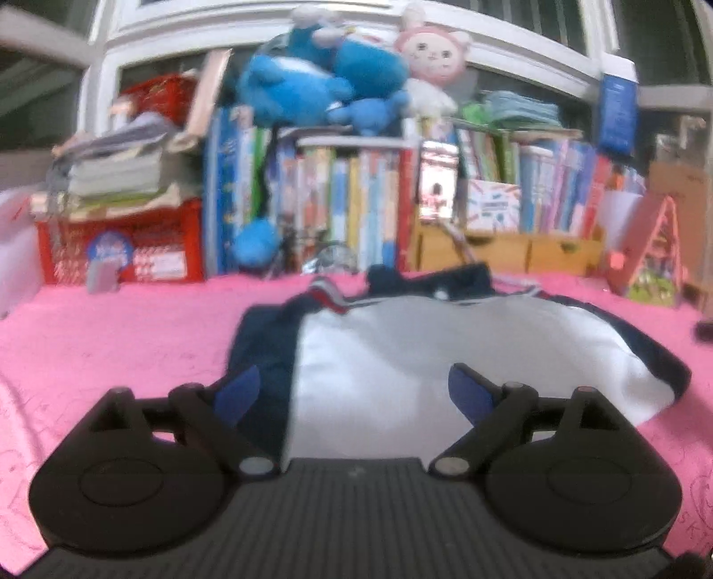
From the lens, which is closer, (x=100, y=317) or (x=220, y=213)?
(x=100, y=317)

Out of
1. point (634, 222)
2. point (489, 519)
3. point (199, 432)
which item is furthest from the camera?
point (634, 222)

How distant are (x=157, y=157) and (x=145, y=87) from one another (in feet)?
0.531

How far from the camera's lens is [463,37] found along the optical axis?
56.8 cm

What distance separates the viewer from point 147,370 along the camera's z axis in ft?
0.864

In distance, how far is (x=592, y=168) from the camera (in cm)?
59.1

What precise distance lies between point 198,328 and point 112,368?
0.384 ft

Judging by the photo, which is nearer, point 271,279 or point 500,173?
point 271,279

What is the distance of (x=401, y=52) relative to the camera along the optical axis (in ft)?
1.775

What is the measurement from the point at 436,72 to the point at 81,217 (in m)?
0.683

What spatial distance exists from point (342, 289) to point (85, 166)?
18.54 inches

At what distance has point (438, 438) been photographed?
196 mm

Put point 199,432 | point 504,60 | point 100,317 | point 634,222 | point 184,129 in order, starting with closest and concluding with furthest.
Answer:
1. point 199,432
2. point 100,317
3. point 184,129
4. point 634,222
5. point 504,60

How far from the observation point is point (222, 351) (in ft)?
1.018

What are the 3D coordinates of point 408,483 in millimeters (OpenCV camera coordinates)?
(10, 36, 53)

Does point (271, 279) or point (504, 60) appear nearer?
point (271, 279)

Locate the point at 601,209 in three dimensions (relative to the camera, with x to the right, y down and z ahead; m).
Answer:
(0.576, -0.187, 0.609)

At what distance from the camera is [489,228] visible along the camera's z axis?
57.5 centimetres

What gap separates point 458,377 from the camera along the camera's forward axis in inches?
4.85

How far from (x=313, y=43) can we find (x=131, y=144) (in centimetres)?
33.3

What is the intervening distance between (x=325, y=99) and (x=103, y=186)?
385mm

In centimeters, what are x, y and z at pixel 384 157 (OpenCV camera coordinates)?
(5.0, -22.4, 54.0)

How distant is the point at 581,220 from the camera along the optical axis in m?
0.632
